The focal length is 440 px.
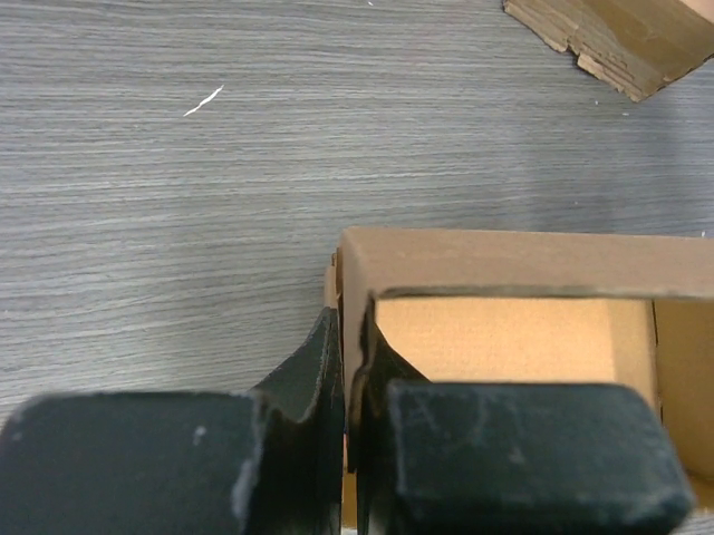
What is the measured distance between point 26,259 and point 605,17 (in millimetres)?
324

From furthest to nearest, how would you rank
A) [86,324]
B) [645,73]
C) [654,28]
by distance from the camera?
[645,73] > [654,28] > [86,324]

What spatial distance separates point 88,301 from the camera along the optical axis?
196 mm

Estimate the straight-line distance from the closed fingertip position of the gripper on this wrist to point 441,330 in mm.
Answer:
88

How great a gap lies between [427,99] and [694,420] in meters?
0.216

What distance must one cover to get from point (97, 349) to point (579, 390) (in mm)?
210

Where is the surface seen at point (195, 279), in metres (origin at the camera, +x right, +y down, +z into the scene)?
(-0.077, 0.004, 0.208)

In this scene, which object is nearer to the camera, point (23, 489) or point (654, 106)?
point (23, 489)

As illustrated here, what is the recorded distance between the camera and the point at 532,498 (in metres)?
0.029

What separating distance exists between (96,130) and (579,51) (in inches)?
10.99

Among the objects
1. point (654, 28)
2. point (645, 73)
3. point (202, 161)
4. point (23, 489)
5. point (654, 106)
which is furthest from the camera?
point (654, 106)

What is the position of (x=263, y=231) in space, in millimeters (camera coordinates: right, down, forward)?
(-47, -19, 218)

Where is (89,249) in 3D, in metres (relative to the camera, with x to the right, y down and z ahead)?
(-0.123, -0.010, 0.200)

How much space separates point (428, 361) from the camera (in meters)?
0.222

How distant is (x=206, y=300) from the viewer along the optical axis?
207 mm

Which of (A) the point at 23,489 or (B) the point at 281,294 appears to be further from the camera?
(B) the point at 281,294

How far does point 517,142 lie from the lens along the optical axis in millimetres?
257

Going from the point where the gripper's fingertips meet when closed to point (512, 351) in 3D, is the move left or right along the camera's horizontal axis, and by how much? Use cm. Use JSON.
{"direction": "right", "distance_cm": 8.4}

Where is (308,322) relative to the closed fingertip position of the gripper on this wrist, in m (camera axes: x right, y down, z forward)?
(-0.021, 0.008, 0.066)

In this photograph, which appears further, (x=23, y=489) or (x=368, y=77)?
(x=368, y=77)

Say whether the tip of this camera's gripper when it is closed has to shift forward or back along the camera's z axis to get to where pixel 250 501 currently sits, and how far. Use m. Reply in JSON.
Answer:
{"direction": "back", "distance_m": 0.114}

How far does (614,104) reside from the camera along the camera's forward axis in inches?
10.89

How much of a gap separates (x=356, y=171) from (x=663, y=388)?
19.8 centimetres

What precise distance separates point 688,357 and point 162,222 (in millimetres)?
261

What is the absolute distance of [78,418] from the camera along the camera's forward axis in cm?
3.3

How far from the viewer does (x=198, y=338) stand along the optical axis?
0.204 m

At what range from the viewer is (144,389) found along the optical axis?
196mm
